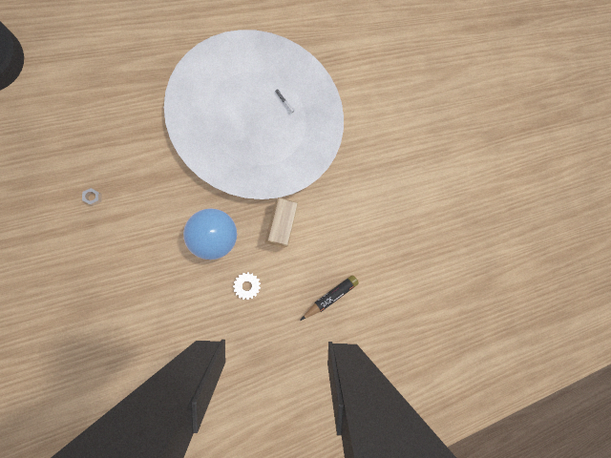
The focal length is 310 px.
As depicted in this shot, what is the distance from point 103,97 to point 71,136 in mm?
59

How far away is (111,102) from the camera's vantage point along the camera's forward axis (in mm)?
367

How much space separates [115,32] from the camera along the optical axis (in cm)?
37.7

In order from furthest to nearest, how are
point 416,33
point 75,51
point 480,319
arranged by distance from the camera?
point 416,33 → point 480,319 → point 75,51

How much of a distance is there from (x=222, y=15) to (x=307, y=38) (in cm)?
11.5

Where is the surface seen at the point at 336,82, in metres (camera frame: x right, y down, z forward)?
(0.043, -0.202, 0.429)

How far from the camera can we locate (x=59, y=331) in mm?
329

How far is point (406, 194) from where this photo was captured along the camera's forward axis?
16.96 inches

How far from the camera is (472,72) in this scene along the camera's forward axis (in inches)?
18.81

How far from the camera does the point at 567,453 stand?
1177mm

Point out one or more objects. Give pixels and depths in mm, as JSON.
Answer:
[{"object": "marker", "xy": [331, 296], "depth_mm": 378}, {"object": "bolt", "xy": [284, 102], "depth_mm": 400}, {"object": "ball", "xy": [210, 234], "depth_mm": 317}, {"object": "nut", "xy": [87, 195], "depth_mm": 346}, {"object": "gear", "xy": [249, 292], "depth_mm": 365}, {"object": "block", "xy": [282, 222], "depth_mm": 352}]

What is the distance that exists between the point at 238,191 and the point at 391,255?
0.709ft

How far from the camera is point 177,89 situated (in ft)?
1.205

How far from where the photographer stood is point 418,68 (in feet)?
1.506

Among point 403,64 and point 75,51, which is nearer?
point 75,51

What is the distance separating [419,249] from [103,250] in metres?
0.389

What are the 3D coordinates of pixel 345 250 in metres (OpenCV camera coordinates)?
(0.051, 0.028, 0.403)

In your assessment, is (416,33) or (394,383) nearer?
(394,383)
